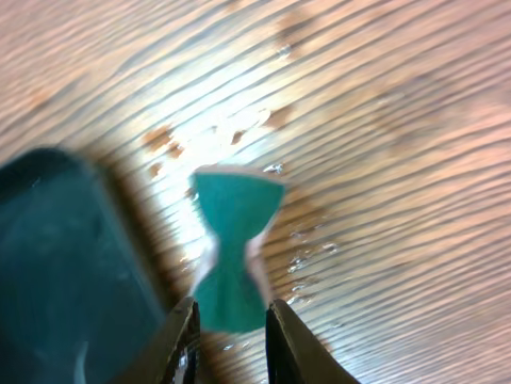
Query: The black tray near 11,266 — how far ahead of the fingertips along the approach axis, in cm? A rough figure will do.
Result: 11 centimeters
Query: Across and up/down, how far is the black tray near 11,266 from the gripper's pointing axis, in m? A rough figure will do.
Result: 0.15 meters to the left, 0.07 meters down
